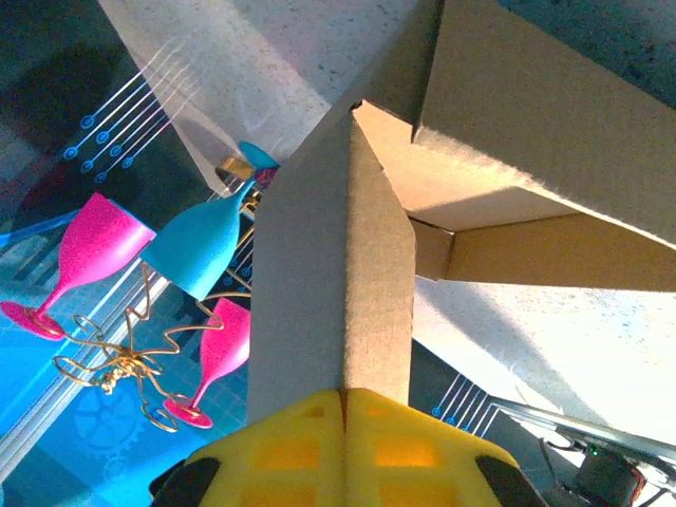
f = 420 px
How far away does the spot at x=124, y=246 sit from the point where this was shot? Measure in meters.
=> Relative to the camera, the spot at x=124, y=246 sits at a depth of 0.497 metres.
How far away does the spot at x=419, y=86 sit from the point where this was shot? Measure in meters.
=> Relative to the camera, the spot at x=419, y=86 sits at a depth of 0.096 metres.
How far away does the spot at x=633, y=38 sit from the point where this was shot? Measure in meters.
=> Relative to the camera, the spot at x=633, y=38 sits at a depth of 0.130 metres.
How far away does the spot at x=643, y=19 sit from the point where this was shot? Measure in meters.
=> Relative to the camera, the spot at x=643, y=19 sits at a depth of 0.124 metres.
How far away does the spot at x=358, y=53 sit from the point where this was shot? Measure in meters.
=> Relative to the camera, the spot at x=358, y=53 sits at a depth of 0.218 metres.
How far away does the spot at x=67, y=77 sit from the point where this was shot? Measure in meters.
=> Relative to the camera, the spot at x=67, y=77 sits at a depth of 0.408 metres.
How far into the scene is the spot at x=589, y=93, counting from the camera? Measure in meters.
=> Along the camera's viewing axis, the spot at x=589, y=93 is 0.109 metres out.
